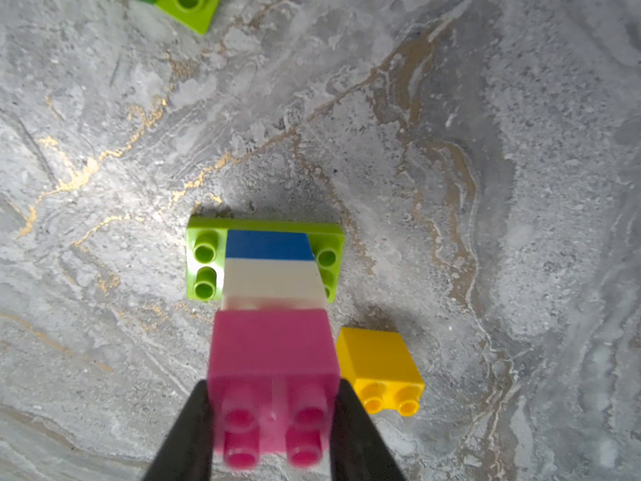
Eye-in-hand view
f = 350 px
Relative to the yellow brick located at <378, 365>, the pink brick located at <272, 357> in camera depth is closer.
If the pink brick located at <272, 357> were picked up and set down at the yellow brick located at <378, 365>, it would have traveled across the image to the right.
